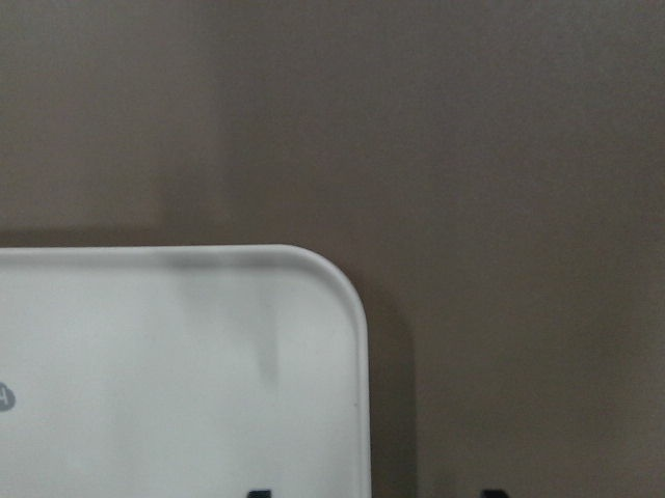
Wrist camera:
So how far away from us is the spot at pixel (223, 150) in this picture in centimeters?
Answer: 21.0 cm
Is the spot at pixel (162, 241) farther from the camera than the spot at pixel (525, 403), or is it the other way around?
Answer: The spot at pixel (162, 241)
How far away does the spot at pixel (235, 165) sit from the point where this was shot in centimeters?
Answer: 20.9 cm
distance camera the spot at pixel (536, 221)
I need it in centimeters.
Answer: 17.8 cm
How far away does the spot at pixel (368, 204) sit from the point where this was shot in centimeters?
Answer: 19.4 cm
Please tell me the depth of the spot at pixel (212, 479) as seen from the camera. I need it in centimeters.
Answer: 20.9 cm
